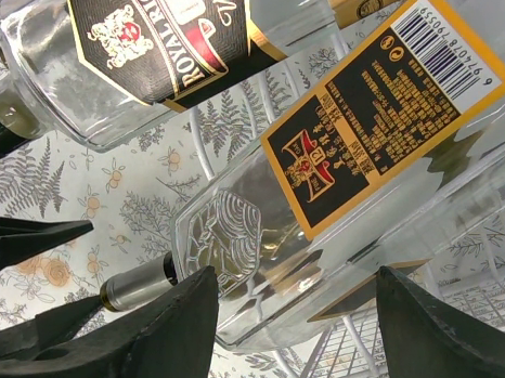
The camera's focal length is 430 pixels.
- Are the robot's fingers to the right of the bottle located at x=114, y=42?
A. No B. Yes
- B.
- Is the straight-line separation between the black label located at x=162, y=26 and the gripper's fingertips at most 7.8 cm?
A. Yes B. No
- B.
